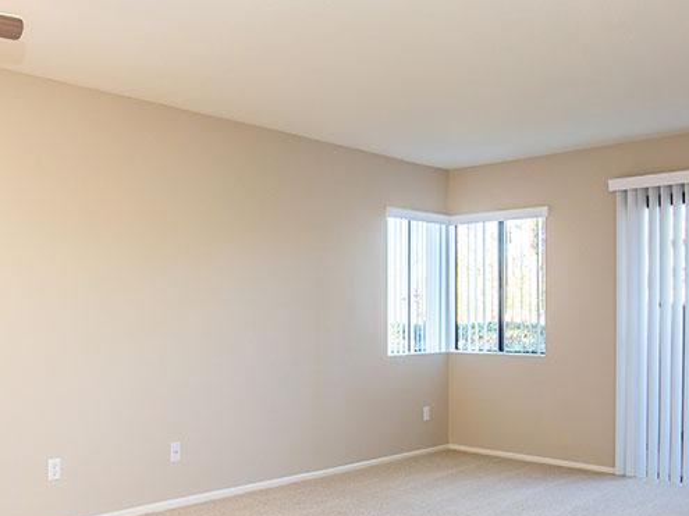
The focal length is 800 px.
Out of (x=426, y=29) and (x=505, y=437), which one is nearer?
(x=426, y=29)

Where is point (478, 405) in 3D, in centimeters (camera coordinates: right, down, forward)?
(114, 131, 713)

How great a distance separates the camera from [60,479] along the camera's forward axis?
4.33 metres

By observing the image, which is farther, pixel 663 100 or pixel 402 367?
pixel 402 367

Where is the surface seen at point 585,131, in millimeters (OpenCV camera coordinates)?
(1679, -887, 6043)

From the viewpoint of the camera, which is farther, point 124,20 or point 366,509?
point 366,509

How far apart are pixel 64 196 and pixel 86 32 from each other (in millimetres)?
1104

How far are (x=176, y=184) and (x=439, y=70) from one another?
5.86 ft

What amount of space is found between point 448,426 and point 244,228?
9.71ft

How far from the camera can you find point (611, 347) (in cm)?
643

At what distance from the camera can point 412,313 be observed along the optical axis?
7037 millimetres

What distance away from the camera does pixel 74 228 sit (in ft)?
14.7

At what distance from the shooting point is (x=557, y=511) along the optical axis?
5122mm

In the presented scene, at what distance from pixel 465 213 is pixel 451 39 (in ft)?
11.4

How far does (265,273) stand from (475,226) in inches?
96.2

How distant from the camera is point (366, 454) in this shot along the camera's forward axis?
6411 mm

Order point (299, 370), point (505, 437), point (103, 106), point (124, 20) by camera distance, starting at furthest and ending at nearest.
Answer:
point (505, 437)
point (299, 370)
point (103, 106)
point (124, 20)

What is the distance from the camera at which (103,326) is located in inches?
181

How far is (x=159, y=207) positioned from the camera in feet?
16.3

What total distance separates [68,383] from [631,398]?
13.8 ft

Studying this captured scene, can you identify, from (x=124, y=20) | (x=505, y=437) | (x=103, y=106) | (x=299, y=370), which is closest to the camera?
(x=124, y=20)

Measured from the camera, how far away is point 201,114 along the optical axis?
5.29 meters

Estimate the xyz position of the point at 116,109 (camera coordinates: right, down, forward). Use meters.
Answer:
(-1.39, -0.90, 4.76)
